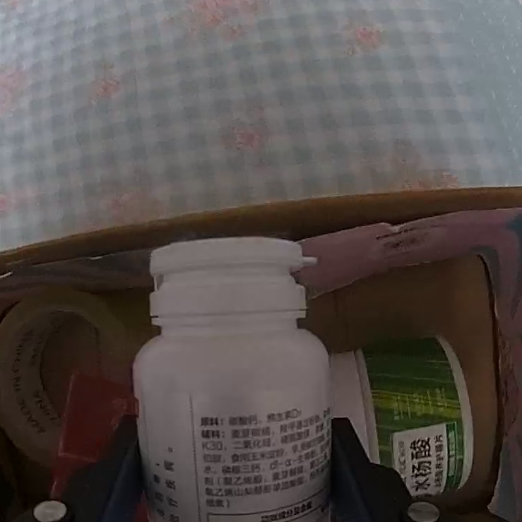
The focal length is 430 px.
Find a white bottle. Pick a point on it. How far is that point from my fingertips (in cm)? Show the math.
Where the fingertips would meet: pixel (236, 435), depth ≈ 12.9 cm
White bottle: pixel (233, 383), depth ≈ 8.6 cm
Forward = object depth − fingertip depth = 8.6 − 12.9 = -4.3 cm
Right of the fingertips ≈ -0.1 cm
Down from the fingertips ≈ -2.3 cm
Total distance = √(forward² + right² + down²) = √((-4.3)² + (-0.1)² + (-2.3)²) = 4.9 cm
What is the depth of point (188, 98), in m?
0.21
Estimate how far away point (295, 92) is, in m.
0.20
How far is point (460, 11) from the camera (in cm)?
17.1
